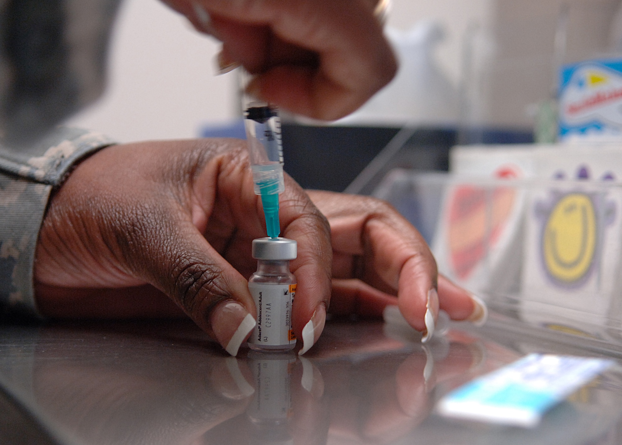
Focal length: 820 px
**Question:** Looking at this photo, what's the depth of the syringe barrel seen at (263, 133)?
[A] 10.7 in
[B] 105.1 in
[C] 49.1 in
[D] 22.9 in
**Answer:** [A] 10.7 in

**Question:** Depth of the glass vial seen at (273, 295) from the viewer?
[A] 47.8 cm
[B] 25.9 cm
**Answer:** [B] 25.9 cm

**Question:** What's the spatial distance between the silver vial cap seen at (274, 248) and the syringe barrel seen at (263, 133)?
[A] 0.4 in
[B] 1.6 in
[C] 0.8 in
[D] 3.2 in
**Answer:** [B] 1.6 in

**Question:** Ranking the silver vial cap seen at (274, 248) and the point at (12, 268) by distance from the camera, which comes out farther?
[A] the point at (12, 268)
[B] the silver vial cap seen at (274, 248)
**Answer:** [A] the point at (12, 268)

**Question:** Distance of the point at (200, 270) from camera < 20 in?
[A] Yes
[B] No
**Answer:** [A] Yes

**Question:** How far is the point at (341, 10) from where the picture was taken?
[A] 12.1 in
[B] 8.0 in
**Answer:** [B] 8.0 in

